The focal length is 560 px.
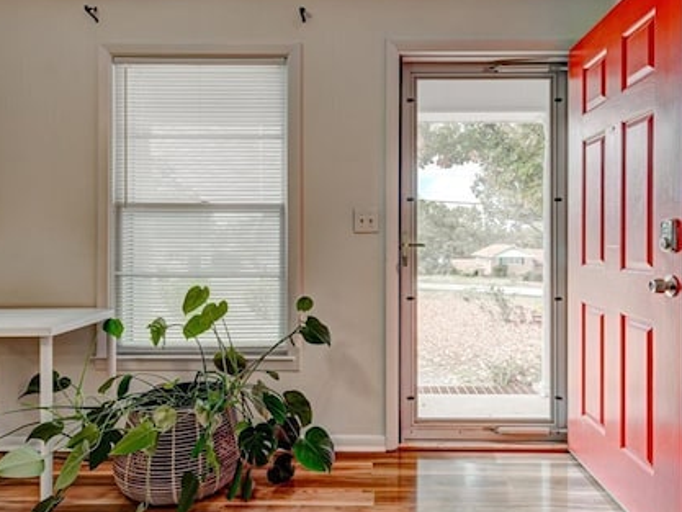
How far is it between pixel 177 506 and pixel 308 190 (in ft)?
4.72

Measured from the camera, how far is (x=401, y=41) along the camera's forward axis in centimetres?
266

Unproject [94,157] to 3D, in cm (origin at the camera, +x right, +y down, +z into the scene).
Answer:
(-118, -47, 276)

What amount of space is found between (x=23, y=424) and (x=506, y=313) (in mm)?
2432

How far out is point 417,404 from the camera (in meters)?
2.86

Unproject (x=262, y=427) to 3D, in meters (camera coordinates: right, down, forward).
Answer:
(-0.32, 0.70, 2.34)

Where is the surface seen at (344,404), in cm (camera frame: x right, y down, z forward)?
(2, 72, 272)

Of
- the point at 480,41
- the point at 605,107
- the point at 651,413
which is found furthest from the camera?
the point at 480,41

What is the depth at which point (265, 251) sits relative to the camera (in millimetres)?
2751

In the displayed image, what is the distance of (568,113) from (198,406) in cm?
209

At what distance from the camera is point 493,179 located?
9.21 feet

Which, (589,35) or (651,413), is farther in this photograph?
(589,35)

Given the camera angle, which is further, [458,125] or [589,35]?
[458,125]

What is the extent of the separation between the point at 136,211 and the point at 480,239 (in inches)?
67.0

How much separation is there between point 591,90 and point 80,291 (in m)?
2.50

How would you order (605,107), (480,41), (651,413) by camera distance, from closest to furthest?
(651,413) < (605,107) < (480,41)

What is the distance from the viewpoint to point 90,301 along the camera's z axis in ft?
9.06

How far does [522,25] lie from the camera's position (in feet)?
8.61

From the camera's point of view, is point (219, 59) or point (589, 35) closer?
point (589, 35)

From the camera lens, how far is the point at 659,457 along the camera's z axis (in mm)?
1739

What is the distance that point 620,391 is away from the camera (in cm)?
204

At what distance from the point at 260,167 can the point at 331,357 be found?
38.6 inches

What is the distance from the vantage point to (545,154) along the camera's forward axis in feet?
9.13
